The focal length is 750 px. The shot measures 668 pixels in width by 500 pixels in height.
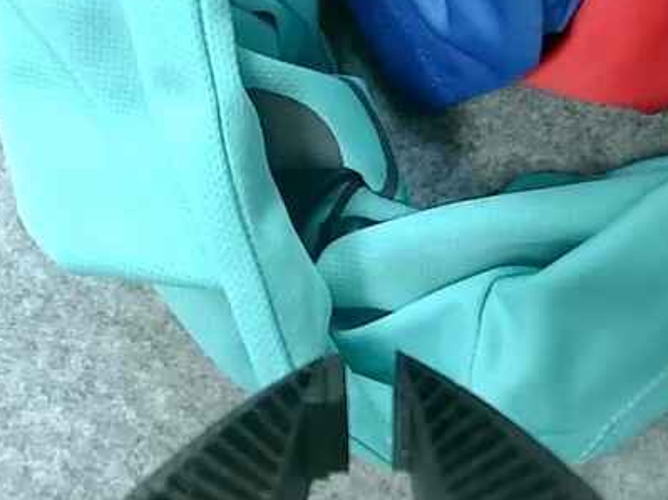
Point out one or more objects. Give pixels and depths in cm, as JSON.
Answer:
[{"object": "crumpled teal shirt", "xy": [143, 82], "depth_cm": 15.5}]

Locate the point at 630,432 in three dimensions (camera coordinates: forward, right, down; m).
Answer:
(0.187, 0.075, 0.046)

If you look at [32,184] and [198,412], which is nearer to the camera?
[32,184]

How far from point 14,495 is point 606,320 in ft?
0.659

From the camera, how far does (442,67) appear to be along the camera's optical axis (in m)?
0.183

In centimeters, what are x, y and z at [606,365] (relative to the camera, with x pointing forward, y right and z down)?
(17.3, 6.4, 2.7)

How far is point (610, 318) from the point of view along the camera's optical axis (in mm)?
169

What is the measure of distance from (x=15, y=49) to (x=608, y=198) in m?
0.141

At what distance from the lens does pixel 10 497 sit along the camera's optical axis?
0.259 meters

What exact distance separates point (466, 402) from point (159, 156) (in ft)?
0.294

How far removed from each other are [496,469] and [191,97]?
92 mm

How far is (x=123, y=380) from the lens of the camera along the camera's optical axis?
246mm

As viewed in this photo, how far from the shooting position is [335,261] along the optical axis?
0.183 m

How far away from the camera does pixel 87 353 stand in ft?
0.815

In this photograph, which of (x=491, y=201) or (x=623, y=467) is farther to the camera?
(x=623, y=467)

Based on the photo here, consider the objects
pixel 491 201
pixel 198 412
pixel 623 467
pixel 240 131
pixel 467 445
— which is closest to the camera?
pixel 467 445

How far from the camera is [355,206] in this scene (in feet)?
0.602

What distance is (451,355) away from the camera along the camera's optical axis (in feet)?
0.593
